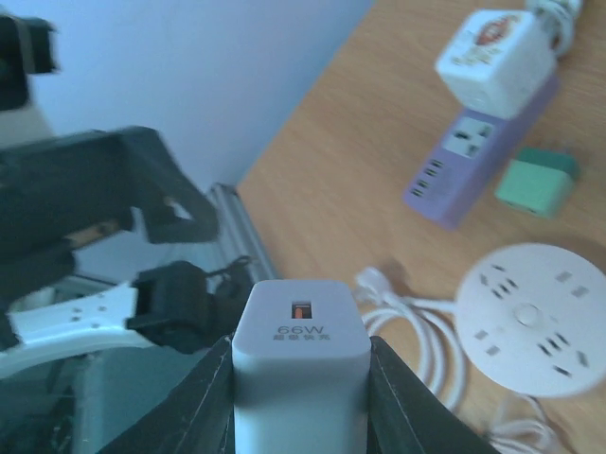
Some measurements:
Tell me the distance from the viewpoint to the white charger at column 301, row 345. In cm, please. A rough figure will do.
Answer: ~7 cm
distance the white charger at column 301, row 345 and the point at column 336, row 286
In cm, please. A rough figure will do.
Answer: ~4 cm
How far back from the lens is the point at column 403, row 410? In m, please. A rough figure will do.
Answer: ~0.06 m
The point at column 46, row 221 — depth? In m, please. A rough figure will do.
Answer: ~0.19 m
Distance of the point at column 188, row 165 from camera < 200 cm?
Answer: Yep
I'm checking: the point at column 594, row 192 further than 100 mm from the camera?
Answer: Yep
